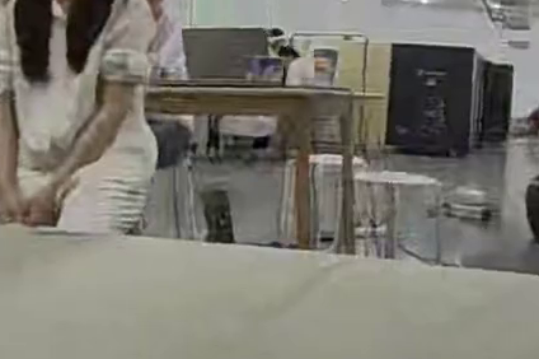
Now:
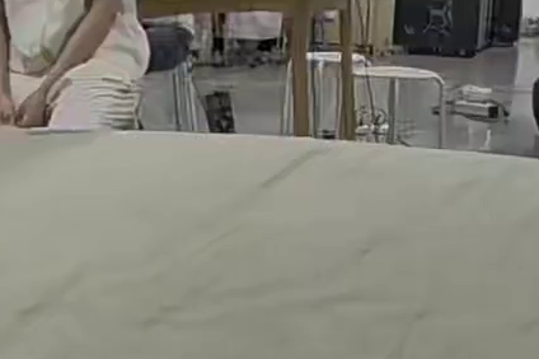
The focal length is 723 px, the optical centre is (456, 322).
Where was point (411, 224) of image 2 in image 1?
[433, 350]
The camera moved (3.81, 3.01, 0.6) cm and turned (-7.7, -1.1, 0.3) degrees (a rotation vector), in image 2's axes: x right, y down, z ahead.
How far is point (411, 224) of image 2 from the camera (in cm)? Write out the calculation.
Match in image 1: (433, 350)
Lens distortion: small
With the camera's turn undone = (433, 350) rotated by (7.7, 1.1, -0.3) degrees = (447, 253)
Shift in x = 447 − 411 = 36 px
Pixels from centre = 447 − 456 = -9 px
Depth = (focal length × move right − pixels from centre × move ahead) / shift = (723 × 3.81 − (-9) × 0.6) / 36 = (2754.63 − (-5.4)) / 36 = 2760.03 / 36 = 76.7 cm
